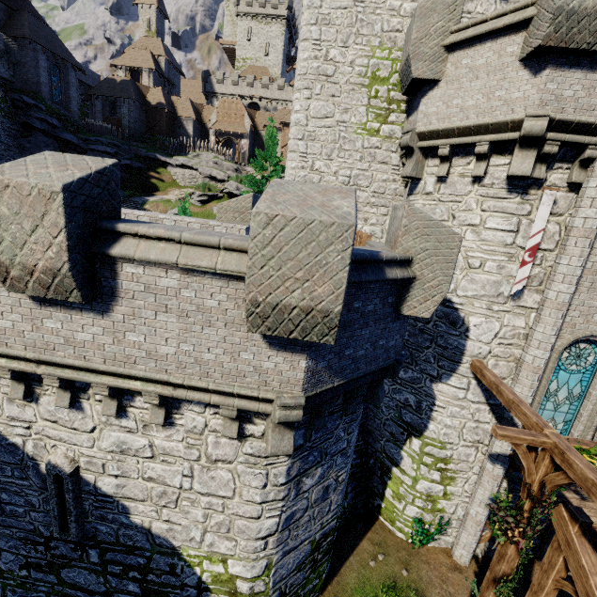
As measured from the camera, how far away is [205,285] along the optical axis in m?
4.85

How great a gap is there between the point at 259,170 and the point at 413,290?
22.8 m

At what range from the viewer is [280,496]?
6657 mm

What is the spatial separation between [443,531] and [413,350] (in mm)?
7050

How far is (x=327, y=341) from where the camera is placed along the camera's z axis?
4449 millimetres

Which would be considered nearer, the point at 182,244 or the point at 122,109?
the point at 182,244

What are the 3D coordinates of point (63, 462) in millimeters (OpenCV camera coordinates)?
(-5191, 3615, 6637)

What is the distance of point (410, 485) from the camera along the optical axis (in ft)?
36.6

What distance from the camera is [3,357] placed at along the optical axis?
5.74 meters

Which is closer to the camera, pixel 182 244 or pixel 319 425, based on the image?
pixel 182 244

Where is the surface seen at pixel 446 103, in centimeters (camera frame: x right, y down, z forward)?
(427, -563, 872)

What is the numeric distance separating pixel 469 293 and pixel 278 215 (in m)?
7.61

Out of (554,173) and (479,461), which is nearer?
(554,173)

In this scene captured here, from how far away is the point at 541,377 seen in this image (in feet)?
28.9

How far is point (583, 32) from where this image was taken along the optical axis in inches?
254

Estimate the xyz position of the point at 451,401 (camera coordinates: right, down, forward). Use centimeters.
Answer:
(505, 341, 991)

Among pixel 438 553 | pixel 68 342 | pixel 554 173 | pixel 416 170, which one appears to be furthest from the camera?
pixel 438 553

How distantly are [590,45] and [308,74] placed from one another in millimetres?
7773

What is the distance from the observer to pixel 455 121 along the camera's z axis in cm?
856

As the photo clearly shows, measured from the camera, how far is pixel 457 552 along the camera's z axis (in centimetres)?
1091

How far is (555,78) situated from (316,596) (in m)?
15.6

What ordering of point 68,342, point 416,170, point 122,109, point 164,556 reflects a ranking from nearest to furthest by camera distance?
point 68,342, point 164,556, point 416,170, point 122,109

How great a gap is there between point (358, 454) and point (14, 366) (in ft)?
37.4
